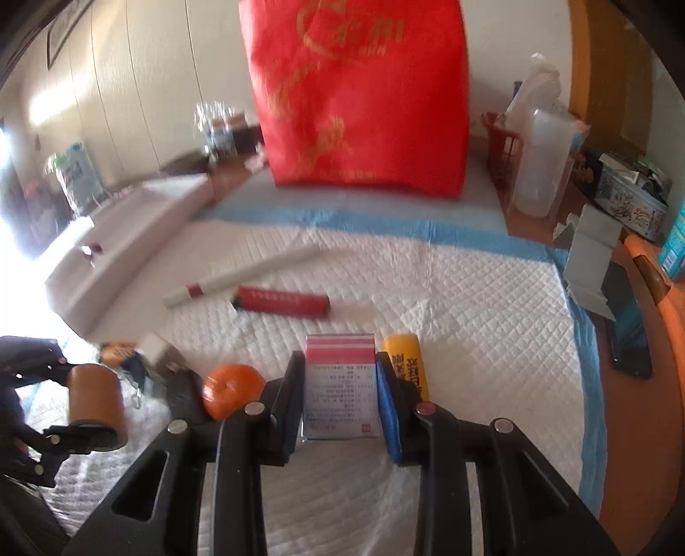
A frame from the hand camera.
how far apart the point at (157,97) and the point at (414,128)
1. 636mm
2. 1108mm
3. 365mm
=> 2
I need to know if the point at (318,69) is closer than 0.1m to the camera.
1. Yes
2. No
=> 2
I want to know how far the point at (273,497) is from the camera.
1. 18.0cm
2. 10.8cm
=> 2
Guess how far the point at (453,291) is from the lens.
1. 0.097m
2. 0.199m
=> 2
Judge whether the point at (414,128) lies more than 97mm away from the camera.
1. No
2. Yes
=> 2
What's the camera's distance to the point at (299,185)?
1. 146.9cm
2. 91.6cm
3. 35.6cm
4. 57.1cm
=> 3
